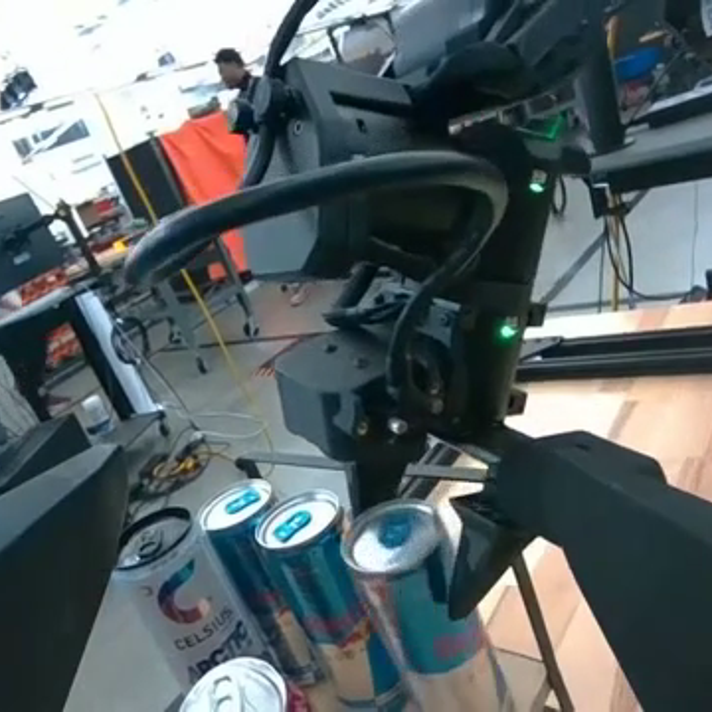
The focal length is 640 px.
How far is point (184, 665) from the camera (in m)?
0.361
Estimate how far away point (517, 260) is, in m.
0.258
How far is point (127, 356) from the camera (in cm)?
355.7
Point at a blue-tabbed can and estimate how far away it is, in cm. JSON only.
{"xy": [400, 550], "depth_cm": 30.3}
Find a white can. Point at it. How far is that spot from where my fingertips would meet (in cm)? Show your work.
Where the fingertips would meet: pixel (339, 473), depth ~ 11.0 cm
White can: pixel (167, 574), depth ~ 34.5 cm
Forward = object depth - fingertip depth = 34.5 - 11.0 = 23.5 cm
Right of the fingertips ~ -7.1 cm
Down from the fingertips ~ 9.6 cm
Distance = sqrt(forward**2 + right**2 + down**2) = sqrt(23.5**2 + (-7.1)**2 + 9.6**2) = 26.4 cm
